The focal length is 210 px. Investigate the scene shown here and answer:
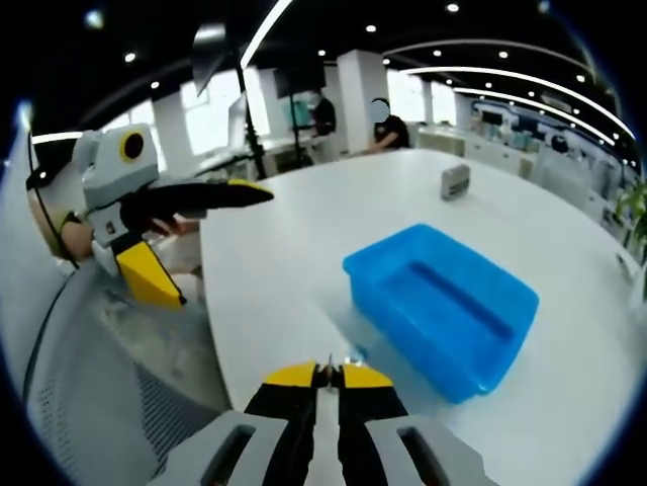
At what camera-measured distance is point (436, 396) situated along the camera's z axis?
13.2 centimetres

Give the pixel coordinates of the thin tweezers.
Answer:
[329, 370]

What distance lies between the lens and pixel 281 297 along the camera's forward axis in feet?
0.807

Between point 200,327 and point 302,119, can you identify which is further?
point 302,119

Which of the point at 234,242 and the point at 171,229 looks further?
the point at 234,242

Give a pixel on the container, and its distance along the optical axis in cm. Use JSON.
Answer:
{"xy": [445, 302], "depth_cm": 20.4}

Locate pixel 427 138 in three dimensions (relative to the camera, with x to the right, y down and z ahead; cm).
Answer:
(144.0, -171.4, 249.4)

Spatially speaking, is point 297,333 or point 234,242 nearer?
point 297,333

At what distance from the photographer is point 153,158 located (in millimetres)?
133

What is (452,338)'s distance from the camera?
16.8cm

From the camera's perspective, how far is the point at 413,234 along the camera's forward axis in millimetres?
235

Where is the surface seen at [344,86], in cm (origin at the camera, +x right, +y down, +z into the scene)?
(33.6, -323.8, 311.4)

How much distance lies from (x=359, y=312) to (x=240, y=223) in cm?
33.1

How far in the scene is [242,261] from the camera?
0.313m

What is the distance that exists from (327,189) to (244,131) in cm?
46.4

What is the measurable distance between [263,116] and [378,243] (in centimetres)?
417.9

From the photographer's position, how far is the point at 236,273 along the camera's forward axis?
29.1cm

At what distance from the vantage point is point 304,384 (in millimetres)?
77

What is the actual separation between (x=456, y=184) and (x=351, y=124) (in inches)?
156.89
